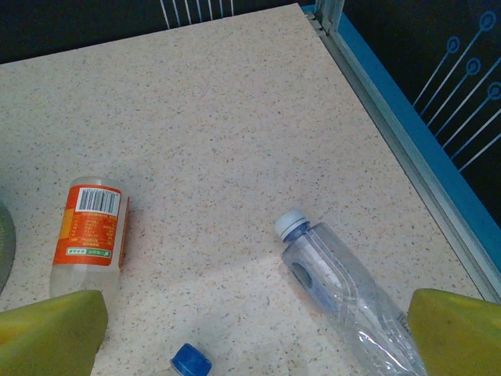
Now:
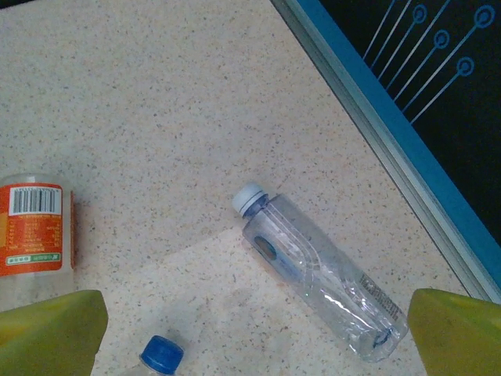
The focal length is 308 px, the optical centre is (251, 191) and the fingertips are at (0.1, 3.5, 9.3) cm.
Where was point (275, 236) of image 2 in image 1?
[312, 265]
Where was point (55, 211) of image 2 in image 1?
[113, 213]
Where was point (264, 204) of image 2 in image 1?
[305, 230]
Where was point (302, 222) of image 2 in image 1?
[341, 253]
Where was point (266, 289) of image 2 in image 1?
[299, 317]
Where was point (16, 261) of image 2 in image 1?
[74, 252]
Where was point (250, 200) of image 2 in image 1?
[293, 225]
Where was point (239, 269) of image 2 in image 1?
[274, 292]
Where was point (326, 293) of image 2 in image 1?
[361, 329]
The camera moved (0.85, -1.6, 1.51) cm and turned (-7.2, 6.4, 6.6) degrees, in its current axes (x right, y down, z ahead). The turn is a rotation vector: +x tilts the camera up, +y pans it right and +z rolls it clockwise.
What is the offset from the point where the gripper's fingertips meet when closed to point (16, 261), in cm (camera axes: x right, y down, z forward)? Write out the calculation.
Match in image 1: (74, 252)
Lens distortion: small
Without the rotation = (74, 252) rotated by (7.2, -6.4, -6.6) degrees = (36, 238)
Disparity in y = 238 - 261 = -23 px
Pixels from centre = 238 - 191 = 47 px
Depth = (focal length × move down - pixels from centre × move ahead) / disparity = (308 × (-1.6) - 47 × 1.51) / (-23) = (-492.8 - 70.97) / (-23) = -563.77 / (-23) = 24.5 cm
Right of the camera ≈ -19.0 cm
Down from the camera ≈ 5.7 cm
From the fingertips = (right, down, depth) - fingertips = (-19.0, 5.7, 24.5) - (0.1, 3.5, 9.3) = (-19.1, 2.2, 15.2) cm
Between the fingers? no
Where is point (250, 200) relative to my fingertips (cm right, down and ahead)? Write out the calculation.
Match in image 1: (293, 225)
Lens distortion: small
Without the rotation = (293, 225) rotated by (7.2, -6.4, -6.6) degrees = (260, 183)
Disparity in y = 183 - 200 = -17 px
Pixels from centre = 183 - 191 = -8 px
Depth = (focal length × move down - pixels from centre × move ahead) / disparity = (308 × (-1.6) - (-8) × 1.51) / (-17) = (-492.8 - (-12.08)) / (-17) = -480.72 / (-17) = 28.3 cm
Right of the camera = (x - centre x) × depth / focal length = (250 - 251) × 28.3 / 308 = -0.1 cm
Down from the camera = (y - centre y) × depth / focal length = (200 - 191) × 28.3 / 308 = 0.8 cm
From the fingertips = (right, down, depth) - fingertips = (-0.1, 0.8, 28.3) - (0.1, 3.5, 9.3) = (-0.2, -2.7, 19.0) cm
Between the fingers? no
